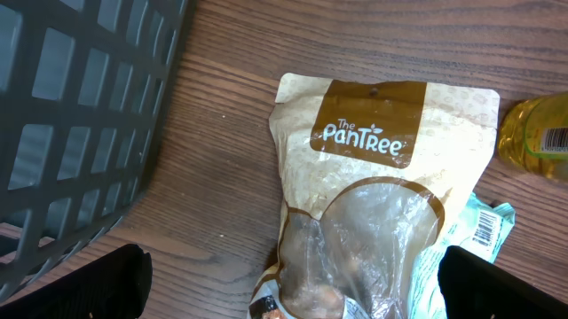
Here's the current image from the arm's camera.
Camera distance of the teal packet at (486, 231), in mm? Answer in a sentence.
Relative to the camera, the teal packet at (486, 231) sits at a depth of 215 millimeters.
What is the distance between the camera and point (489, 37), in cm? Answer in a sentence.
Measured from the camera, point (489, 37) is 23.3 centimeters away.
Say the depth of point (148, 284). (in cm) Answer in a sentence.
Measured from the camera, point (148, 284) is 9.7 centimeters away.
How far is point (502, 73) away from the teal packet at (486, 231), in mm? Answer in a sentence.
Point (502, 73) and the teal packet at (486, 231) sit about 129 millimeters from each other.
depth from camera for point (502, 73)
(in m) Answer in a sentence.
The camera is separated from point (502, 73) by 0.233 meters.
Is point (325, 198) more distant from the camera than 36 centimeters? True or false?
False.
